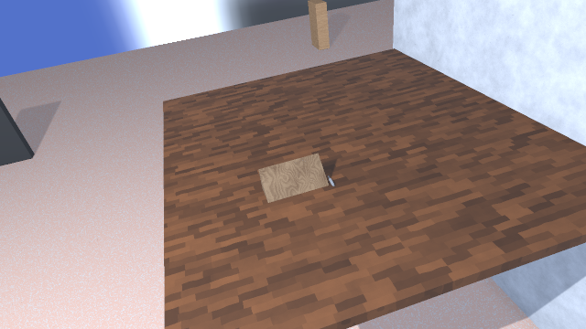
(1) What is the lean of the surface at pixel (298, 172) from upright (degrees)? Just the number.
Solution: 46
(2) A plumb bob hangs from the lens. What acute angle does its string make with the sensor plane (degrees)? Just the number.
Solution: 34
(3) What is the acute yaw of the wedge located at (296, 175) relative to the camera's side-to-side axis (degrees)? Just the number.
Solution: 17
